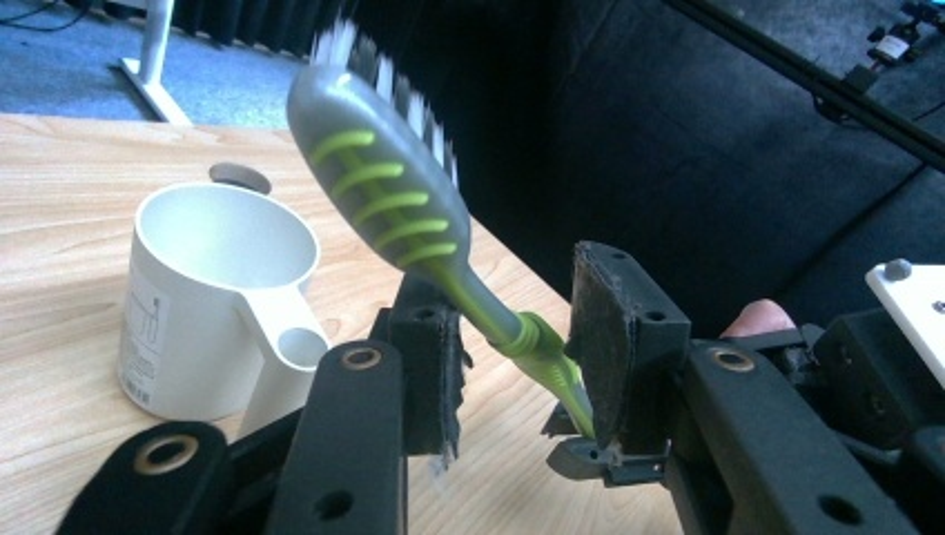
What would you say the width of the white cup at (223, 342) is?
Something like 7.9 centimetres.
longest dimension the white cup at (223, 342)
I'd put the white cup at (223, 342) at 11.2 centimetres.
